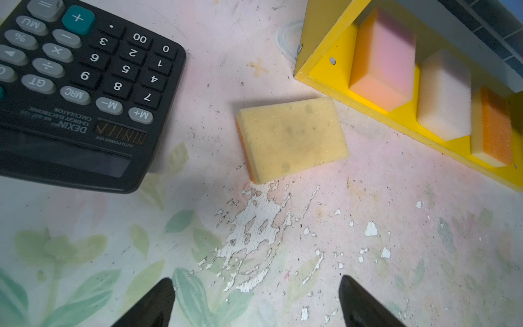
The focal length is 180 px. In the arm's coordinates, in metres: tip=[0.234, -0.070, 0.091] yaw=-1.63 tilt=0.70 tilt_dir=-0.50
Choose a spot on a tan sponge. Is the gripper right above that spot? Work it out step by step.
Tan sponge: pixel (291, 139)
Going straight down, the gripper lands at: (222, 251)
Error right in the image ≈ 0.064 m
Error up in the image ≈ 0.102 m
Image right, in the arm's axes = (cos(yaw), sin(yaw)) = (cos(-1.63), sin(-1.63)) = (-0.059, -0.998)
Image up, in the arm's axes = (-sin(yaw), cos(yaw)) = (0.998, -0.059)
Move = error right × image right + error up × image up = 0.064 × (-0.059, -0.998) + 0.102 × (0.998, -0.059) = (0.098, -0.070) m
Target = tip + move = (0.234, -0.070) + (0.098, -0.070) = (0.332, -0.140) m
Length of the move = √(0.098² + (-0.070)²) = 0.120 m
Lined up (within 0.02 m)? 0.120 ≥ 0.02, so no
